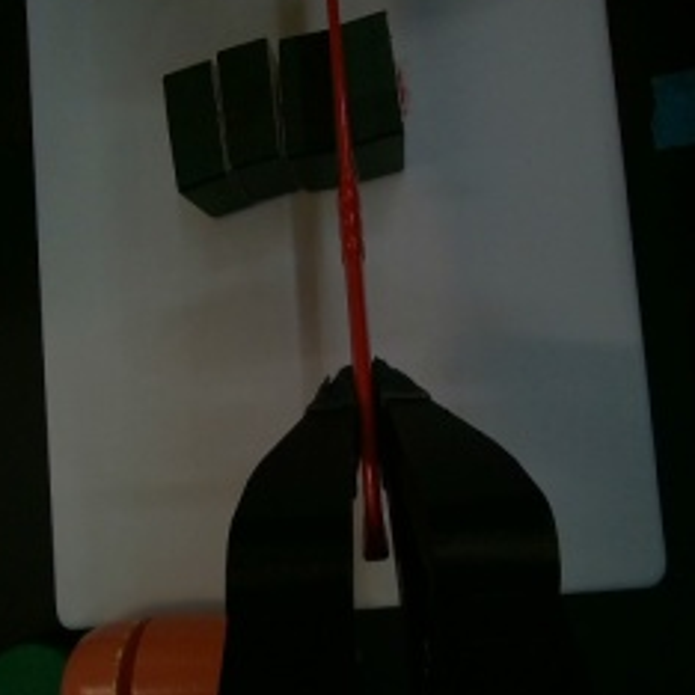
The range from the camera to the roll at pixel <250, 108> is 0.182 m.
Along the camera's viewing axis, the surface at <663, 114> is 0.199 m out.
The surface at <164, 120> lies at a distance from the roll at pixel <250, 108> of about 0.072 m.
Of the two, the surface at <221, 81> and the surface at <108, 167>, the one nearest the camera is the surface at <221, 81>.
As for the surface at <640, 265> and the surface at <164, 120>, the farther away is the surface at <164, 120>.
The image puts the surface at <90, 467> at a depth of 0.227 m.
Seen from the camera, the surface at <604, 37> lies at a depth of 0.203 m.
